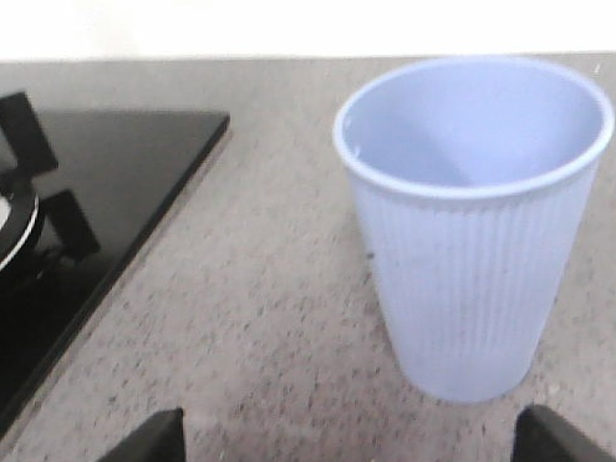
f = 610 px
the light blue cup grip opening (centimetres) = 7.1
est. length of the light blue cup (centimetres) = 11.2
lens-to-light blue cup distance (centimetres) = 22.6
